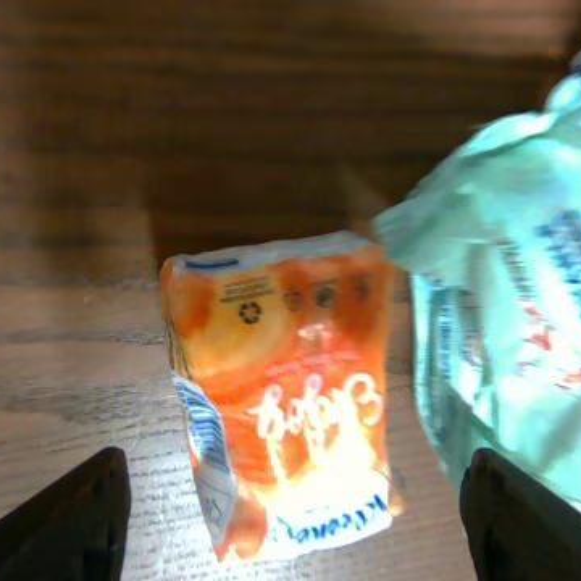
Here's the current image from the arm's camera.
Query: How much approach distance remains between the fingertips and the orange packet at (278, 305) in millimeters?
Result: 27mm
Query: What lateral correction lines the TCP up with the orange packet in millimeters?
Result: left: 3mm
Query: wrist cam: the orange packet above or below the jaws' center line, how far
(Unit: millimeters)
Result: up: 21mm
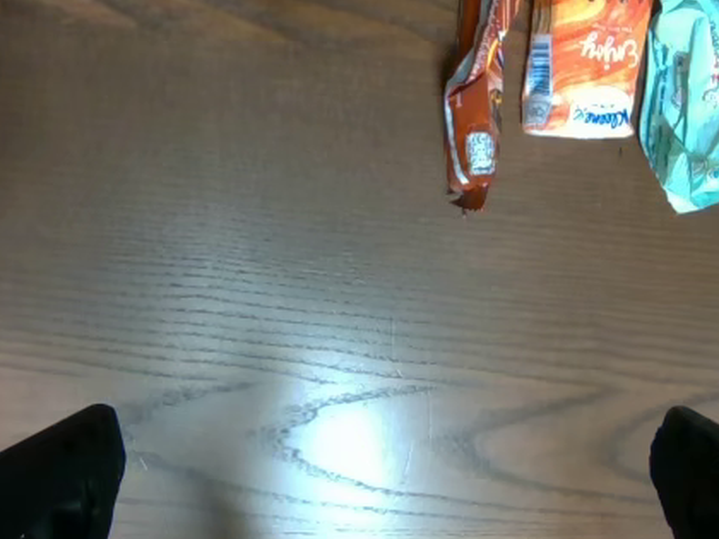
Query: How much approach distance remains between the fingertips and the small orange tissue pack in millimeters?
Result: 204mm
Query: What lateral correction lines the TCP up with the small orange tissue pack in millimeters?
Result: right: 95mm
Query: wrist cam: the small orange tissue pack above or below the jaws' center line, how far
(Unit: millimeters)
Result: up: 46mm
